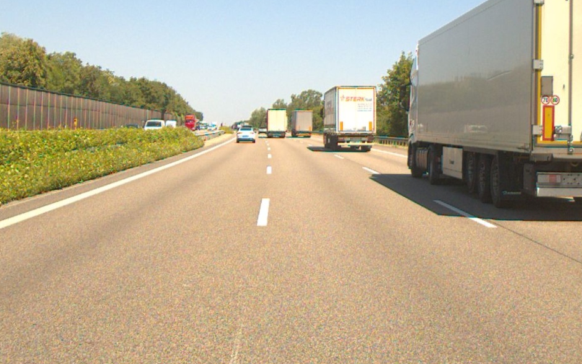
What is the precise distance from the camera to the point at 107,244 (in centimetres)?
1333

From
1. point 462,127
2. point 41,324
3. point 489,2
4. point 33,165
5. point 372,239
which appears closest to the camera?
point 41,324

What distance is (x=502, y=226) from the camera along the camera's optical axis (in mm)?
16111

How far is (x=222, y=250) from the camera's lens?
12747 mm

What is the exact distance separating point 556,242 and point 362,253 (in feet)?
9.96

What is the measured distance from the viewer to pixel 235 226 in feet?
52.3

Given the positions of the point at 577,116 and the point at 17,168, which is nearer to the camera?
the point at 577,116

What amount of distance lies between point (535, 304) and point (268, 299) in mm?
2387

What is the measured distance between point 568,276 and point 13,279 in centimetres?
572

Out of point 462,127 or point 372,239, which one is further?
point 462,127

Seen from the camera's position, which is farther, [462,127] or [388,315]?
[462,127]

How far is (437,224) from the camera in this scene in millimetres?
16085

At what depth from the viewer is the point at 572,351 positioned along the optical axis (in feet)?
23.0

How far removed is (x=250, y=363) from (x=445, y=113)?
63.7ft

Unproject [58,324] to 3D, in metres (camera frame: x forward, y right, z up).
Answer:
(7.92, -1.80, -1.04)

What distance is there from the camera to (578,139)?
15599 millimetres

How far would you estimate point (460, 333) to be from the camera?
764 centimetres

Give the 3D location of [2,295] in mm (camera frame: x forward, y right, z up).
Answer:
(9329, -2633, -981)

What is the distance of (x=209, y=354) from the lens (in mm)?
7003

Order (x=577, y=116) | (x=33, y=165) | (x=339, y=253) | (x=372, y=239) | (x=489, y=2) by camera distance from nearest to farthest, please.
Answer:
(x=339, y=253) < (x=372, y=239) < (x=577, y=116) < (x=489, y=2) < (x=33, y=165)

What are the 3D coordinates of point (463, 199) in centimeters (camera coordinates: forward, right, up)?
(2211, 382, -36)

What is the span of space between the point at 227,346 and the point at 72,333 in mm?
1230

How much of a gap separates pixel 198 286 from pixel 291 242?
3796 mm
